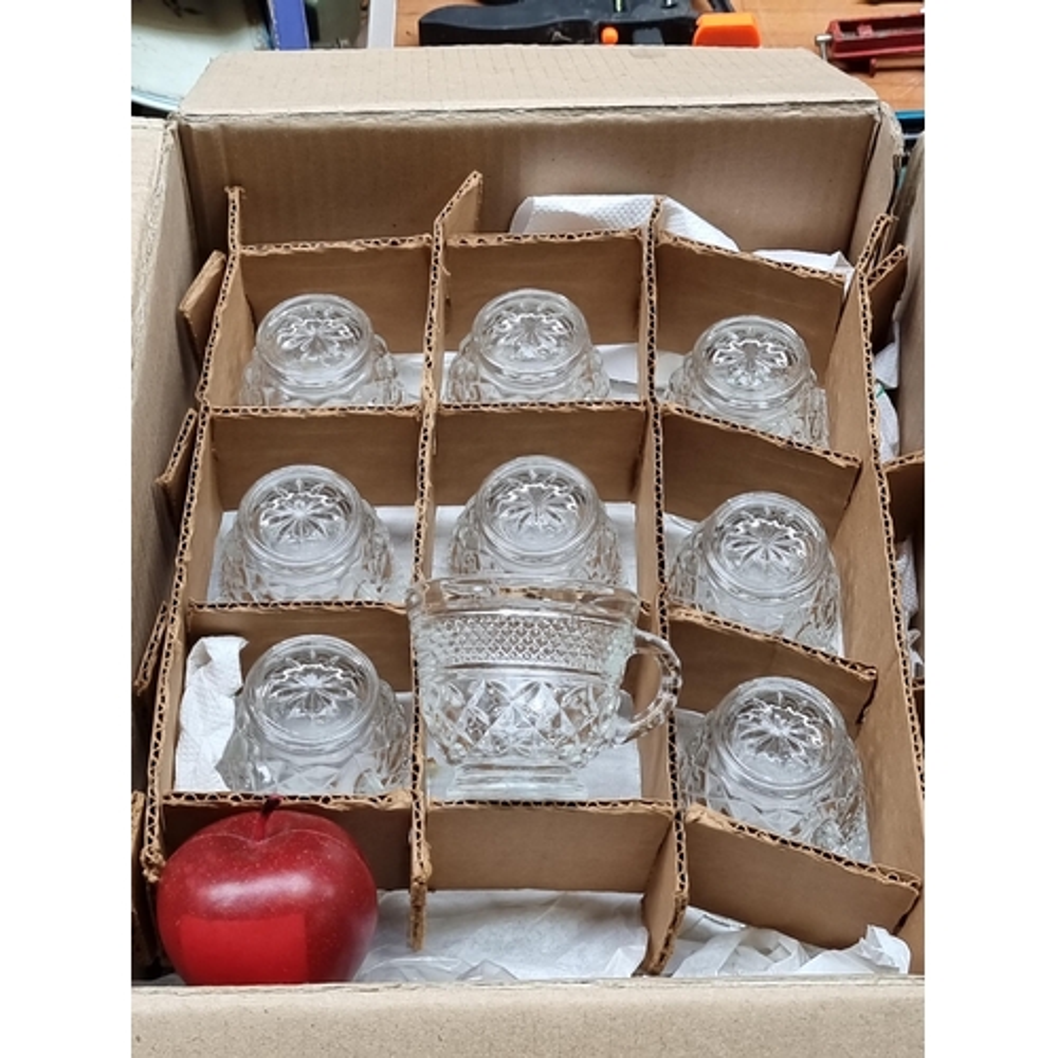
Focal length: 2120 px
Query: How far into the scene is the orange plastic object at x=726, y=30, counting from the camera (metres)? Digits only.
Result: 1.261
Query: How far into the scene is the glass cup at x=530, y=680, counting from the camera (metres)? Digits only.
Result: 0.905
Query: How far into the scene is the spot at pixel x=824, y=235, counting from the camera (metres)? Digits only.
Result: 1.172
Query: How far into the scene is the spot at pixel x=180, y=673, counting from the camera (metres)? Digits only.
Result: 0.958
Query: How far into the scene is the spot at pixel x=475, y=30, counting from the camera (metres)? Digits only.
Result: 1.312
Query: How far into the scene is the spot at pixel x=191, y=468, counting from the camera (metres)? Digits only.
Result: 1.022
